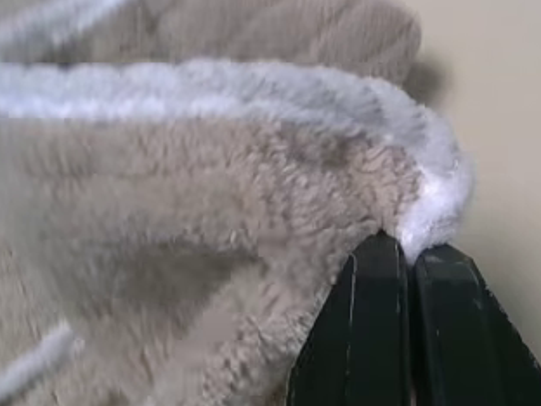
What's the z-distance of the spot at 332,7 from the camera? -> About 17.3 centimeters from the camera.
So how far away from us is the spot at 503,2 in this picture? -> About 20.9 centimeters.
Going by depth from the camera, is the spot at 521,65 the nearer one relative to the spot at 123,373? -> No
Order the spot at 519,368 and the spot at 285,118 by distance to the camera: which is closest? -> That's the spot at 519,368.
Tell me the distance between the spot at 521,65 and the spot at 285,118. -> Estimated: 10.0 centimeters.
